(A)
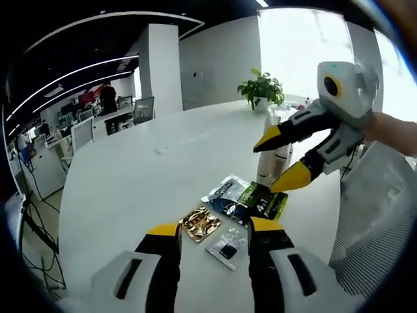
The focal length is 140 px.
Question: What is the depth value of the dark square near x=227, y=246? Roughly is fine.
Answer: 19 centimeters

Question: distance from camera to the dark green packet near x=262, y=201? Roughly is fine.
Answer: 27 centimeters

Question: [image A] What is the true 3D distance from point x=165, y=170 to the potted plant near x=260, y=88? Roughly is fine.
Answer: 90 centimeters

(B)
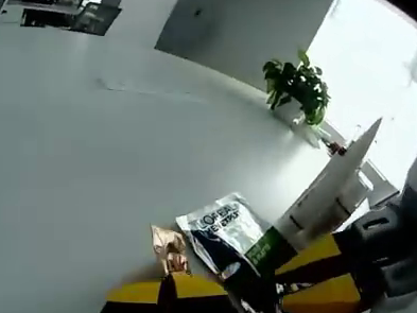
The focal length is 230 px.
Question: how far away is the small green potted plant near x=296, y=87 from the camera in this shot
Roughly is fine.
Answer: 94 centimeters

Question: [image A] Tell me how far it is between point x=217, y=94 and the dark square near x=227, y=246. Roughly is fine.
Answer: 320 centimeters

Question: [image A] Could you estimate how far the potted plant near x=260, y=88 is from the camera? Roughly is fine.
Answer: 89 centimeters

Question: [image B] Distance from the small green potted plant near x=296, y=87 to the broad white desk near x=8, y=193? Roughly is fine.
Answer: 105 centimeters

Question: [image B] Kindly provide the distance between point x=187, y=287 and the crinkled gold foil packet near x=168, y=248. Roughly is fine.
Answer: 5 centimeters

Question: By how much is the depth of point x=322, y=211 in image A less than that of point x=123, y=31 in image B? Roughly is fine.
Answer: 217 centimeters

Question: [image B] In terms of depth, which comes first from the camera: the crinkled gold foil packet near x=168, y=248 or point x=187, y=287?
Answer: point x=187, y=287

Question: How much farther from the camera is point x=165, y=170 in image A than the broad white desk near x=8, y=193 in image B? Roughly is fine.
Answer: 28 centimeters

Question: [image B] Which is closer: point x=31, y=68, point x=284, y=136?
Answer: point x=31, y=68

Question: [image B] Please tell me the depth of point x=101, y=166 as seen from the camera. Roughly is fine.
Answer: 20 centimeters

